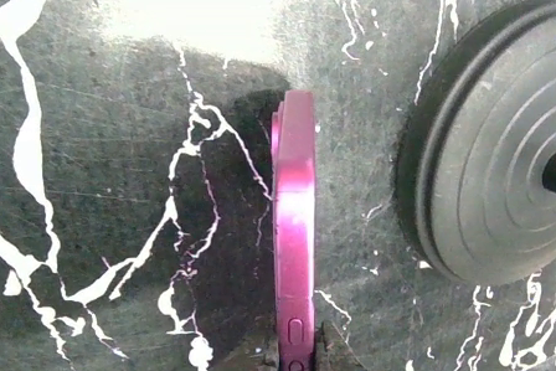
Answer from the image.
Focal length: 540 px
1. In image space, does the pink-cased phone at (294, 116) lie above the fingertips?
yes
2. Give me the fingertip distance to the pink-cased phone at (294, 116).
roughly 5.8 cm
